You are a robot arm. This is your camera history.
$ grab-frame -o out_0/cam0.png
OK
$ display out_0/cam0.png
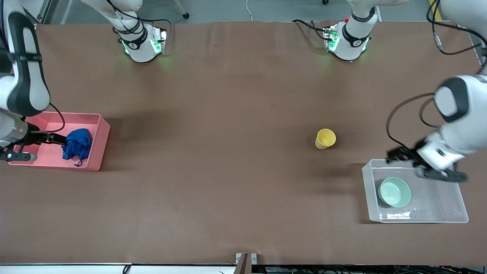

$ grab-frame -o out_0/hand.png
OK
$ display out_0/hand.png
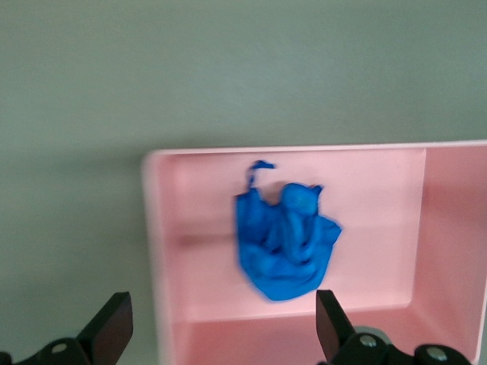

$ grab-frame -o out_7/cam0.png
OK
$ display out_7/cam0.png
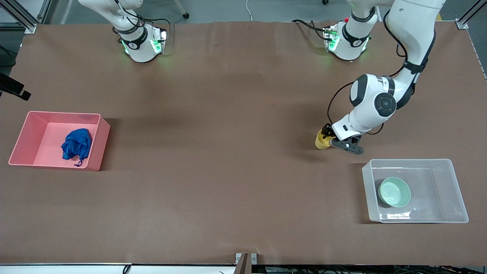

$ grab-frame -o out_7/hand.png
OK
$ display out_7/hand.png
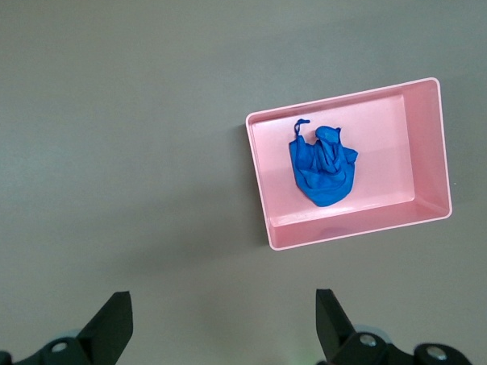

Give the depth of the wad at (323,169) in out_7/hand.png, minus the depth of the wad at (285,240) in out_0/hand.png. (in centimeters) 25.1 cm
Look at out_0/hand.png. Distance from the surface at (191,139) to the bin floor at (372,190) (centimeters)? 22.1 cm
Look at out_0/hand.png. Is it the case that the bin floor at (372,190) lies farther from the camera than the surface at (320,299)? Yep
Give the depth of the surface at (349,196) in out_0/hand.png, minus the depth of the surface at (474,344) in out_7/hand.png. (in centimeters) -30.1 cm
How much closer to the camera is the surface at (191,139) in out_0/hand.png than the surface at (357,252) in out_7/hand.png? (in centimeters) 30.0 cm
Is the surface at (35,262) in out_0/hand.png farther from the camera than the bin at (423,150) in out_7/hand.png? Nope
